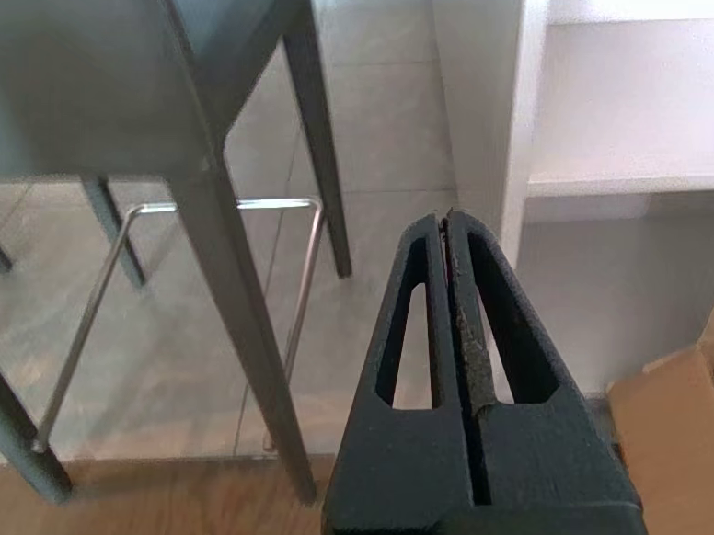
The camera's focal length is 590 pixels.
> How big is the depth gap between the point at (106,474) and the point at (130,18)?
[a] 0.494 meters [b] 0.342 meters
a
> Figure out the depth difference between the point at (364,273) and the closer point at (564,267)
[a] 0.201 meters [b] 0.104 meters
a
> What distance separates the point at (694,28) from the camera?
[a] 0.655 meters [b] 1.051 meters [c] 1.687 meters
a
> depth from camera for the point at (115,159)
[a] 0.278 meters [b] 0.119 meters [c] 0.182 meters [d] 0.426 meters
d
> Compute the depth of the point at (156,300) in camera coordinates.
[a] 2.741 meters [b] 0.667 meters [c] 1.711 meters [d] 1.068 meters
d
